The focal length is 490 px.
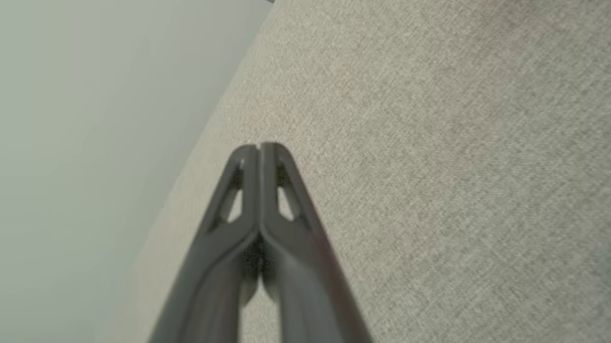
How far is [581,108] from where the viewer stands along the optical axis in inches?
6.22

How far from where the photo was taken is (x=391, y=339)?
7.83 inches

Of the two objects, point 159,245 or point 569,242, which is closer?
point 569,242

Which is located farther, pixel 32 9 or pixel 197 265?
pixel 32 9

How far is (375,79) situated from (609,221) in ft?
0.403

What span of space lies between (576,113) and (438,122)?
0.053 meters

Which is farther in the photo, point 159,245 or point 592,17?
point 159,245

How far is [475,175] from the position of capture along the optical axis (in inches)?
7.23

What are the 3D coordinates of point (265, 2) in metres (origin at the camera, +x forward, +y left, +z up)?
(0.741, 0.062, 0.264)

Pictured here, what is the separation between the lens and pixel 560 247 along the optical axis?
0.156m

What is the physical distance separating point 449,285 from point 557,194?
48mm

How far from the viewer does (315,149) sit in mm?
271

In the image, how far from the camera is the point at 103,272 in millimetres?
996

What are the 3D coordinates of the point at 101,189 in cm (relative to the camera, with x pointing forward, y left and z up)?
(86.6, 37.1, -3.4)

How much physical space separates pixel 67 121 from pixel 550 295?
775mm

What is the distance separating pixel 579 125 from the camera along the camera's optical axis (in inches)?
6.20

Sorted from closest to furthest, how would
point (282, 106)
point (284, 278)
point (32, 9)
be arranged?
point (284, 278) < point (282, 106) < point (32, 9)

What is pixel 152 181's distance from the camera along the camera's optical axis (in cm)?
88.7

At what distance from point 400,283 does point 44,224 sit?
2.809 feet

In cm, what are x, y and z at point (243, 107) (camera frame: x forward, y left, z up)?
(39.0, 5.0, 5.1)

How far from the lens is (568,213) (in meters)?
0.156

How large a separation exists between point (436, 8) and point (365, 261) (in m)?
0.116

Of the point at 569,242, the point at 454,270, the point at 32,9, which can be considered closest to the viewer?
the point at 569,242
